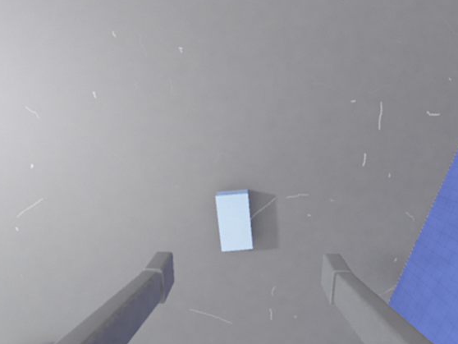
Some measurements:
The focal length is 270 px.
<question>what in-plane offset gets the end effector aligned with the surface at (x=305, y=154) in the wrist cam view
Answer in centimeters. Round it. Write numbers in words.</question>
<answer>Five centimetres right, six centimetres up</answer>
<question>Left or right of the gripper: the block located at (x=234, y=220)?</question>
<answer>Left</answer>
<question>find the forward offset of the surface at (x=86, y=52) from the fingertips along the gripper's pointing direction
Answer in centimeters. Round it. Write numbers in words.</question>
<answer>Nine centimetres</answer>
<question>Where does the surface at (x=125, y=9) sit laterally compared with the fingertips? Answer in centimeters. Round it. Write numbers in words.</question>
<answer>Ten centimetres left</answer>
